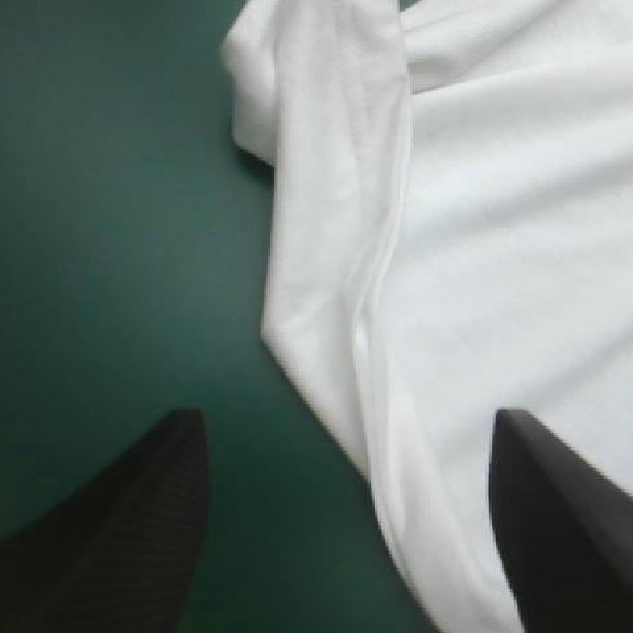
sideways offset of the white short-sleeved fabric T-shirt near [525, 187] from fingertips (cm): right: 6.8
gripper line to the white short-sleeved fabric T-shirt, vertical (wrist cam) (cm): up: 1.8
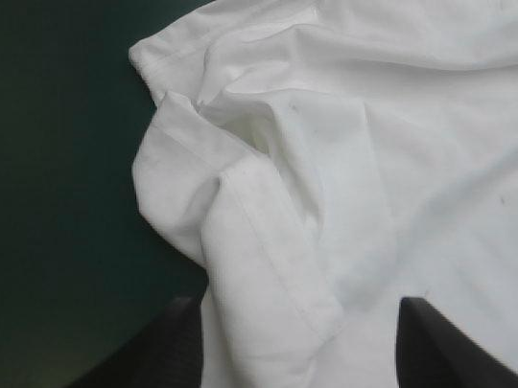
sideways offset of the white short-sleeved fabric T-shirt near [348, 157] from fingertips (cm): right: 3.1
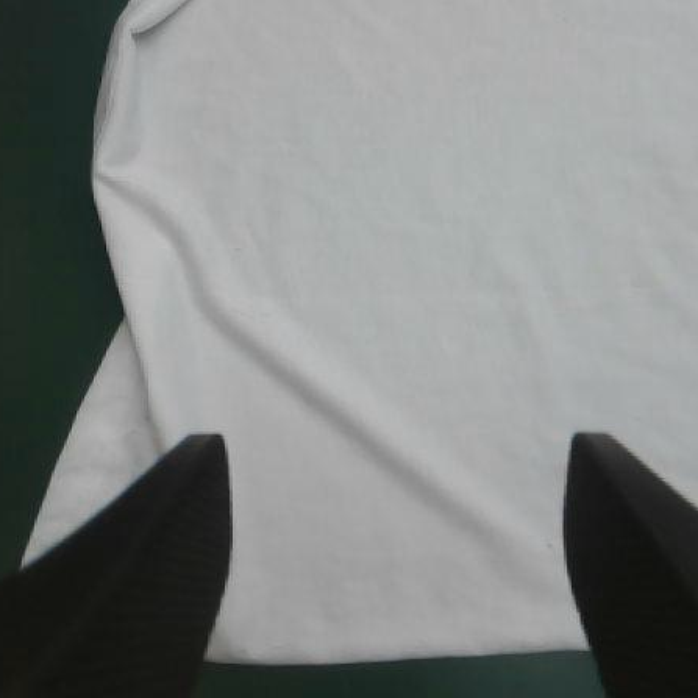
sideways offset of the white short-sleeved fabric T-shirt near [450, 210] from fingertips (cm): right: 2.8
